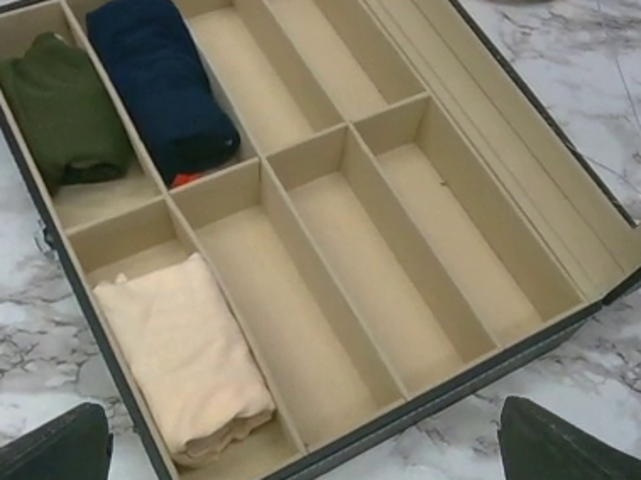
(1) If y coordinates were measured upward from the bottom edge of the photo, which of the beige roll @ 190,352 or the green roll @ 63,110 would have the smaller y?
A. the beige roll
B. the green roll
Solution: A. the beige roll
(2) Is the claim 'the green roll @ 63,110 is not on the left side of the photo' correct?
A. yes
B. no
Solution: B. no
